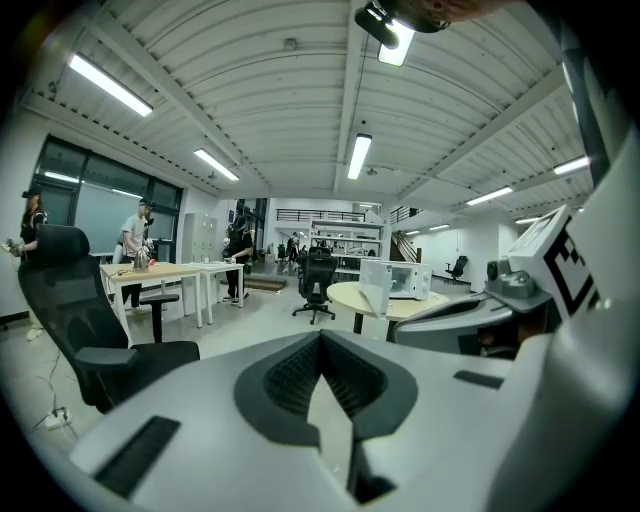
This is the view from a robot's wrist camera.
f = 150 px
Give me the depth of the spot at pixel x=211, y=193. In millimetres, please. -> 4029 mm
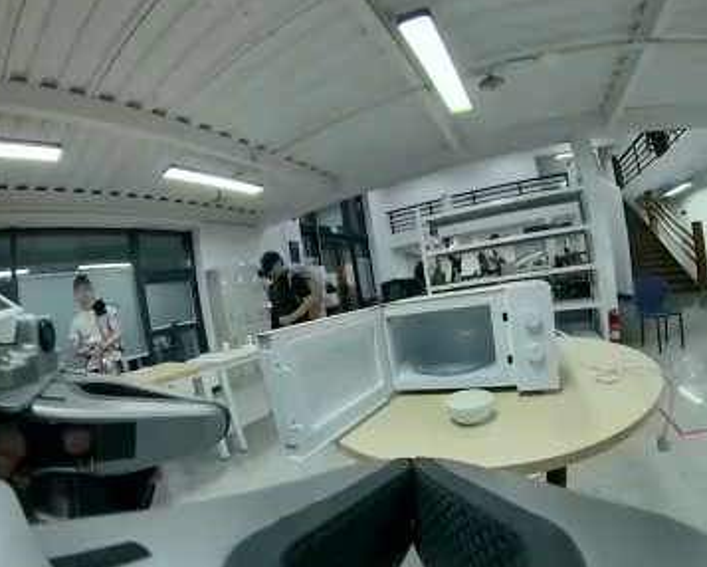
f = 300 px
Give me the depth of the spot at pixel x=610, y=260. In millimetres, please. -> 2685 mm
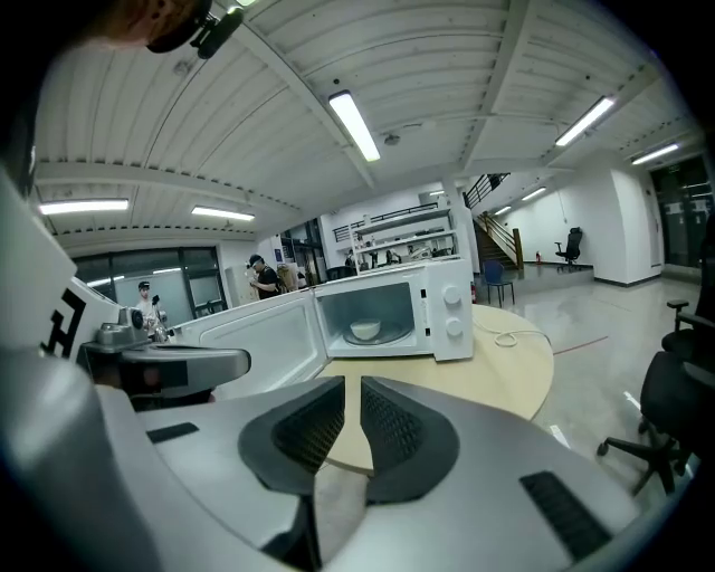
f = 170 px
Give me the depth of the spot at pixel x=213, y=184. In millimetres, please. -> 1899 mm
